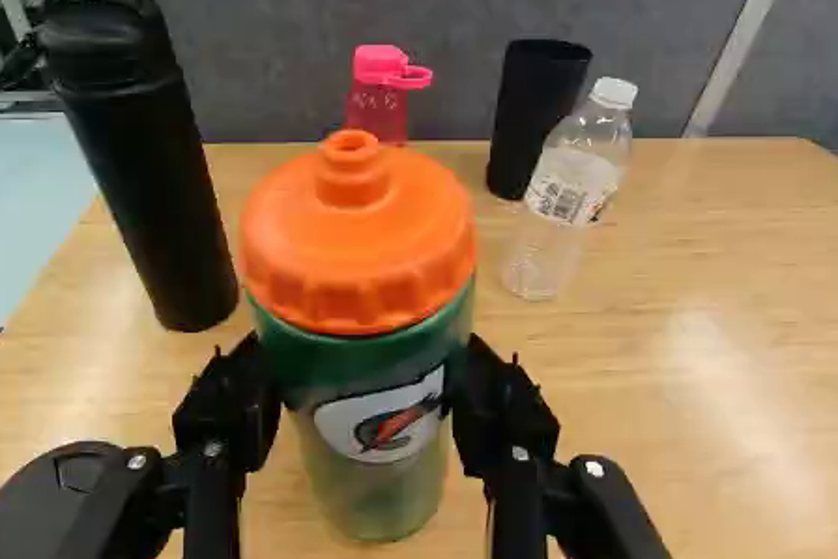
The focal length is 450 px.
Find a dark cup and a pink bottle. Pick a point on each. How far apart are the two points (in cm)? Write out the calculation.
Dark cup: pixel (545, 73), depth ≈ 44.0 cm
Pink bottle: pixel (382, 73), depth ≈ 42.8 cm
Difference in the image plane ≈ 16.2 cm
Depth difference = 44.0 − 42.8 = 1.2 cm
Total distance = √(difference in the image plane² + depth difference²) = √(16.2² + 1.2²) = 16.2 cm
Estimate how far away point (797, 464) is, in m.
0.296
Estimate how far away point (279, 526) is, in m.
0.259
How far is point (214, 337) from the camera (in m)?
0.364
